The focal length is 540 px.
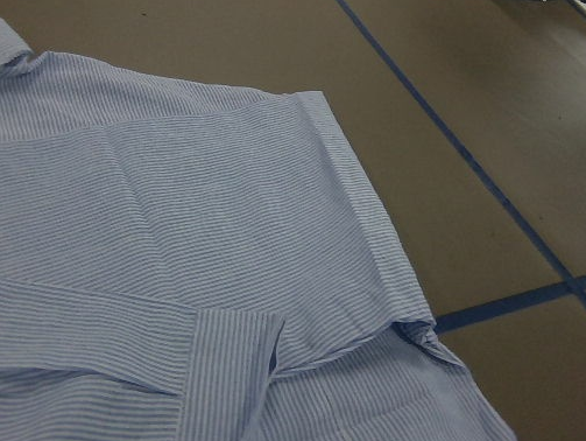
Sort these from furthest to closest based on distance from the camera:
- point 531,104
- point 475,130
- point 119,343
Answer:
1. point 531,104
2. point 475,130
3. point 119,343

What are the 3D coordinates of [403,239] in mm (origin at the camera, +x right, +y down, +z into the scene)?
(71, 12, 350)

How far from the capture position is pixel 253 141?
14.59 inches

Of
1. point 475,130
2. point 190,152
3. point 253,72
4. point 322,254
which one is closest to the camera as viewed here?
point 322,254

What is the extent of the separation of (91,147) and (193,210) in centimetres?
7.5

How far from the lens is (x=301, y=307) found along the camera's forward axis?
28.4 cm

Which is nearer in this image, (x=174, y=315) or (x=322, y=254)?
(x=174, y=315)

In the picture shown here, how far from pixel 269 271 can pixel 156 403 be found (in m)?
0.100

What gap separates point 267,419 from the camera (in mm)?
243

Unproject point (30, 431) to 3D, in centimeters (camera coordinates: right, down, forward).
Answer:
(-9.8, 7.9, 20.1)

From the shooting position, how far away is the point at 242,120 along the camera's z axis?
1.259ft

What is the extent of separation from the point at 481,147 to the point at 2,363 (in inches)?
14.91

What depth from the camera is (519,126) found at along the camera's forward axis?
1.621 feet

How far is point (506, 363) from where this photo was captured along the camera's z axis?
30.6 cm

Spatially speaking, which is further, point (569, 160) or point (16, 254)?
point (569, 160)

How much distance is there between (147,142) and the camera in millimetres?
340

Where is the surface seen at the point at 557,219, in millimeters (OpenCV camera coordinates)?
(199, 0, 413)

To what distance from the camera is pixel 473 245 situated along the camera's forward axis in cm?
36.6

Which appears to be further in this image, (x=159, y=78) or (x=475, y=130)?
(x=475, y=130)

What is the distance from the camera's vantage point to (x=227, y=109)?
389mm

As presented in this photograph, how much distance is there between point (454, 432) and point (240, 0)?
1.349 ft

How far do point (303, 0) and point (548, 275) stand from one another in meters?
0.350

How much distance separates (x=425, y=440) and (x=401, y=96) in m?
0.302
